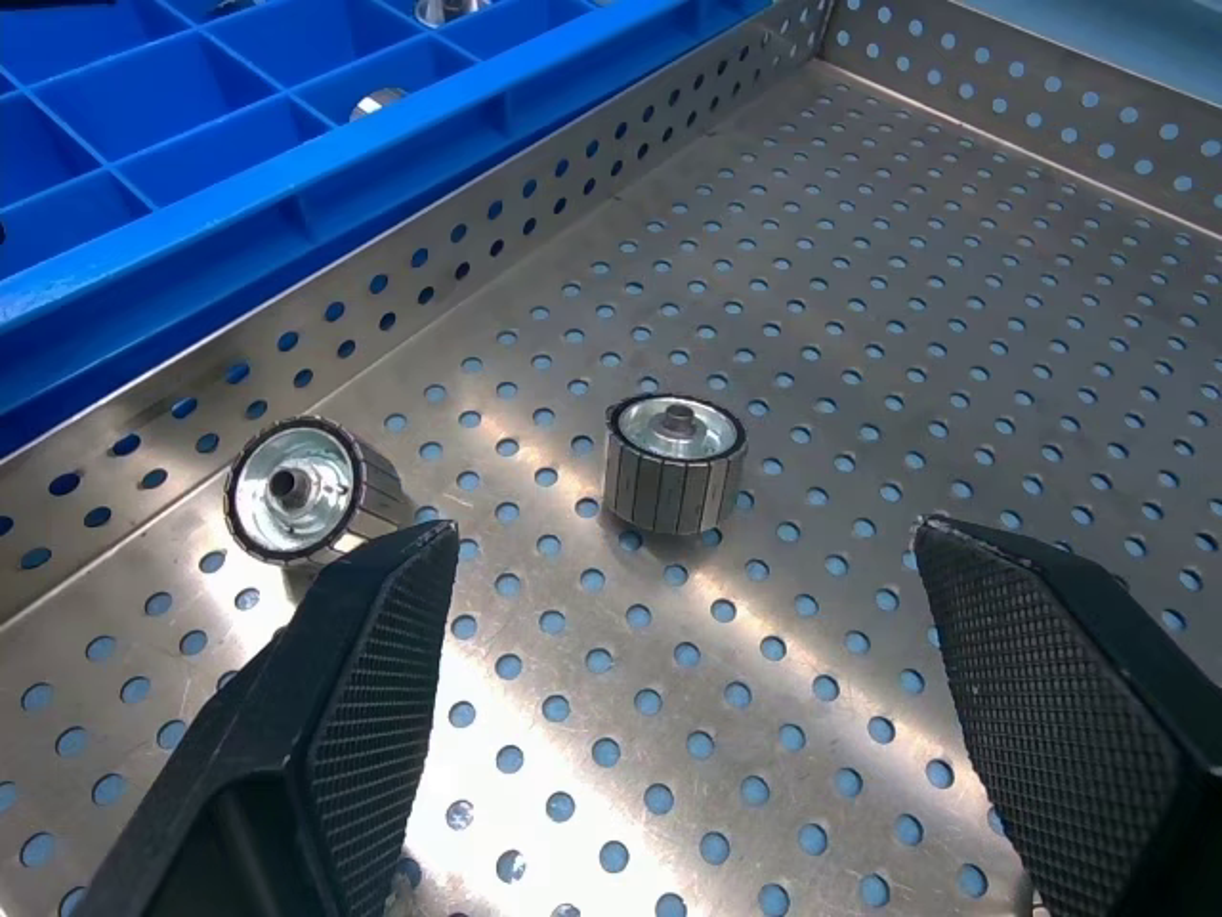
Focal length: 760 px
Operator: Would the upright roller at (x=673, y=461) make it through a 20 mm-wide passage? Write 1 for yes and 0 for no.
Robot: 0
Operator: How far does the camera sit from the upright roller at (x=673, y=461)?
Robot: It's 191 mm away.
